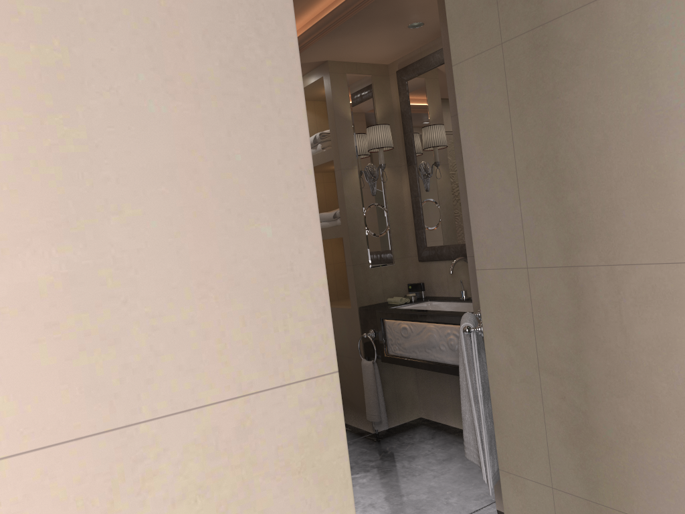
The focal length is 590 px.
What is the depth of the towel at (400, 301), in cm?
391.1
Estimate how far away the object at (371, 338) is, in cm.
382.3
